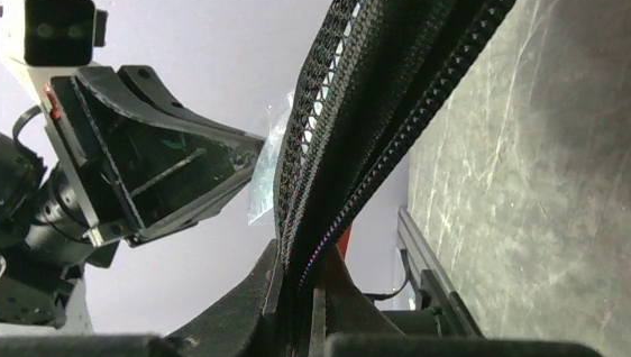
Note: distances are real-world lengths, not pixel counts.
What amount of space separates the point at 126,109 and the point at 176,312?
1.984 ft

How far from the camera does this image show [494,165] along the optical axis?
1.198ft

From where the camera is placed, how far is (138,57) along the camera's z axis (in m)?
0.688

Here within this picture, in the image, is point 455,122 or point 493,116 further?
point 455,122

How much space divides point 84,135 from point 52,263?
12.4 cm

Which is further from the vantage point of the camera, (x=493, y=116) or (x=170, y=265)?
(x=170, y=265)

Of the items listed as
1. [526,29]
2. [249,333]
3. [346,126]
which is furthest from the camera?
[526,29]

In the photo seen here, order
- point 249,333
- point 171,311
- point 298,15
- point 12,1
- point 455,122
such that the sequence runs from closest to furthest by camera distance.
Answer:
1. point 249,333
2. point 12,1
3. point 455,122
4. point 298,15
5. point 171,311

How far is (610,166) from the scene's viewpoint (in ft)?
0.727

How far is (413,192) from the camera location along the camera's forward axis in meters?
0.656

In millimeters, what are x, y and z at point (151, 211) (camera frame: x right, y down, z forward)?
(-87, 18, 259)

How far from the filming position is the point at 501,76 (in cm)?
35.3

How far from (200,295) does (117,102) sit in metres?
0.575

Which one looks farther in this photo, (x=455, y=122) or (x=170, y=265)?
(x=170, y=265)

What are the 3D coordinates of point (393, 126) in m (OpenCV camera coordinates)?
(0.015, -0.010, 0.095)

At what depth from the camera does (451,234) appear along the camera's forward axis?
18.70 inches

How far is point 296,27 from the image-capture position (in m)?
0.675

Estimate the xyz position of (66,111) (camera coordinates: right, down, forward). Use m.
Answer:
(-0.132, -0.035, 0.260)

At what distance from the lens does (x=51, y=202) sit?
0.298 meters

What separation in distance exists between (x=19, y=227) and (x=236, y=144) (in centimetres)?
18.1

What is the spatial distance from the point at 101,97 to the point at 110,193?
0.052 metres

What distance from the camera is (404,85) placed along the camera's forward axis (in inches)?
3.58
